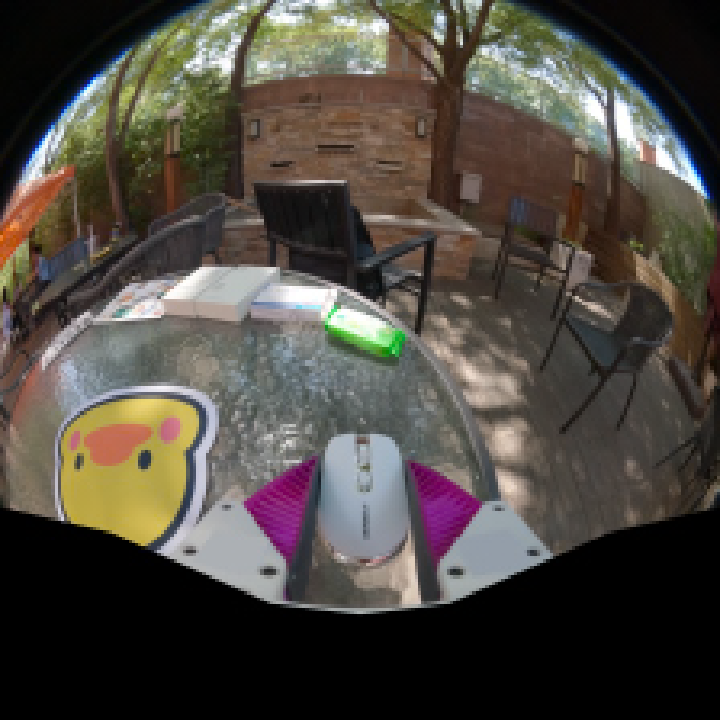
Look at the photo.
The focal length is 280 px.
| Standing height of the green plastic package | 0.7 inches. |
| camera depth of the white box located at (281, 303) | 13.5 inches. |
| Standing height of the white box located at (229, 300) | 1.0 inches. |
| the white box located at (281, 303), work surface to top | 0.6 inches. |
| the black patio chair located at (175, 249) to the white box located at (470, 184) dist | 158.8 inches. |
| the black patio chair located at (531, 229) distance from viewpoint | 76.3 inches. |
